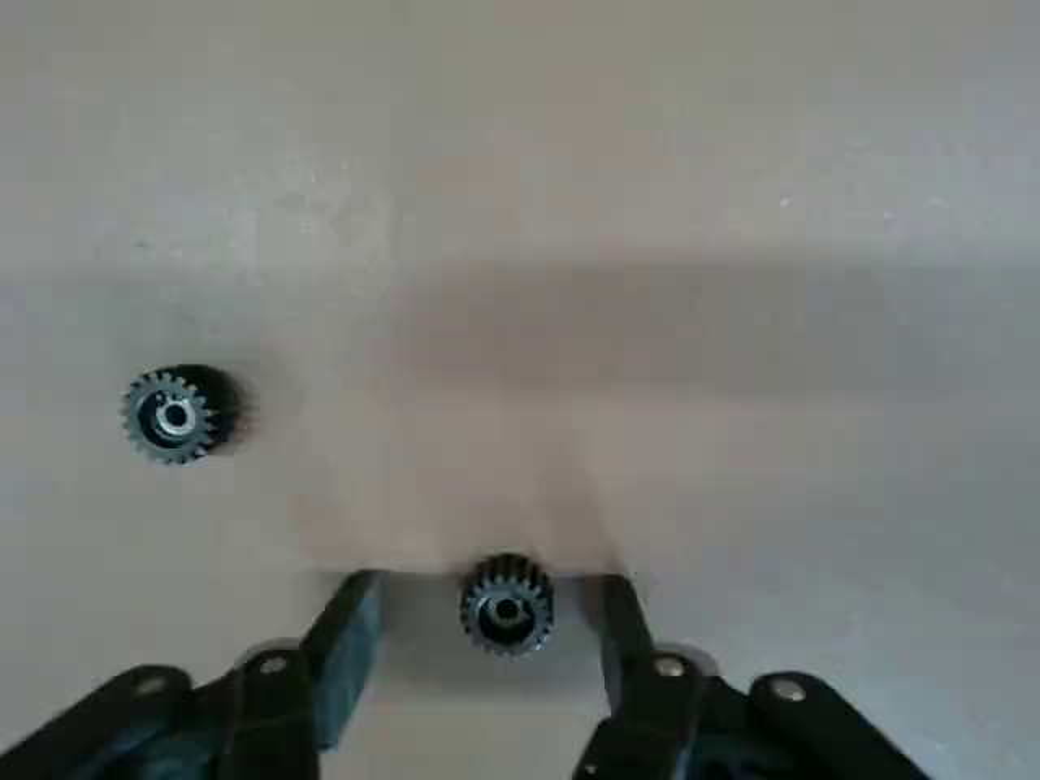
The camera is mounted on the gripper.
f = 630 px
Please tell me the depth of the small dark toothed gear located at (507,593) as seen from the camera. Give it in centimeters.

14.6

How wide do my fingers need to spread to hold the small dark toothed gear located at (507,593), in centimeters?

2.1

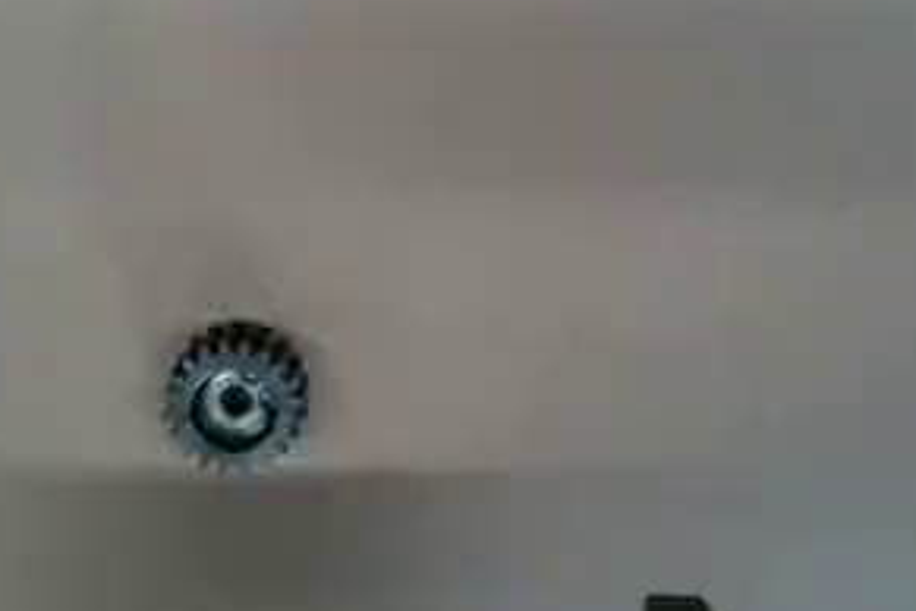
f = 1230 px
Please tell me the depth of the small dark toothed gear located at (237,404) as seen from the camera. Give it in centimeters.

18.6

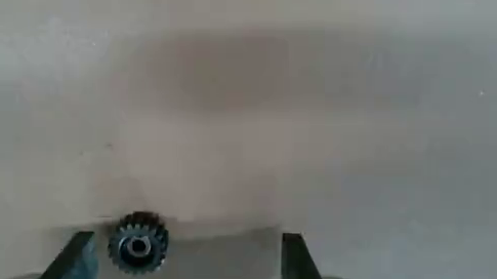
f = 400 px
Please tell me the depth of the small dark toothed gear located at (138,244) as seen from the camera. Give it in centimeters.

15.0

